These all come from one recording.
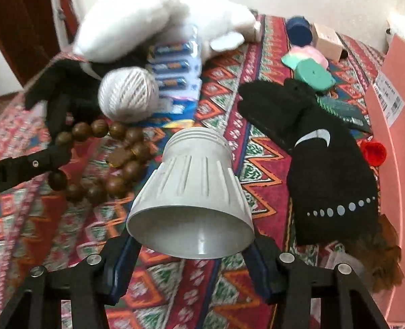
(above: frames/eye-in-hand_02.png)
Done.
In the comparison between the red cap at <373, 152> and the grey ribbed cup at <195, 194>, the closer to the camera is the grey ribbed cup.
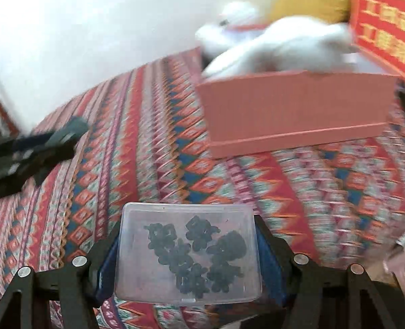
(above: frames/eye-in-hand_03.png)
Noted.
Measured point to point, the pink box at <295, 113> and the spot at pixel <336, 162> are 9.5 cm apart.
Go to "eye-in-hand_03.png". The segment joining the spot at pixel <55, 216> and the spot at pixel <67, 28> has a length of 74.6 cm.
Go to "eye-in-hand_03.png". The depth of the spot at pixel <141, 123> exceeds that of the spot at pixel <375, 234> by 25.1 cm.
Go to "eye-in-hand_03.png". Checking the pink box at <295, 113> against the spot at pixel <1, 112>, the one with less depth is the pink box at <295, 113>.
